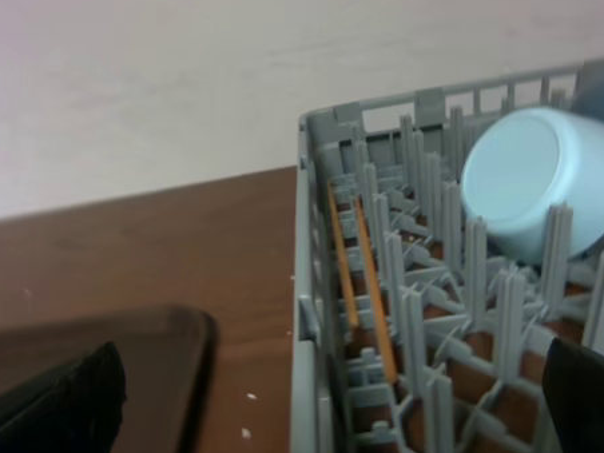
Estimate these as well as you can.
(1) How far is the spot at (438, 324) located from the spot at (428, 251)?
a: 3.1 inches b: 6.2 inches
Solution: a: 3.1 inches
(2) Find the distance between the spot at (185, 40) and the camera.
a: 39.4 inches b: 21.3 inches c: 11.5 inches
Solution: b: 21.3 inches
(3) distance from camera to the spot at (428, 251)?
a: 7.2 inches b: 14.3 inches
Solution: b: 14.3 inches
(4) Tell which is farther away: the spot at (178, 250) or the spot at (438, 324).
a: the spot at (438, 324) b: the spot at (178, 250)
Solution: b: the spot at (178, 250)
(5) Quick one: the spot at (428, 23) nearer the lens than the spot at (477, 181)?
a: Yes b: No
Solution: b: No
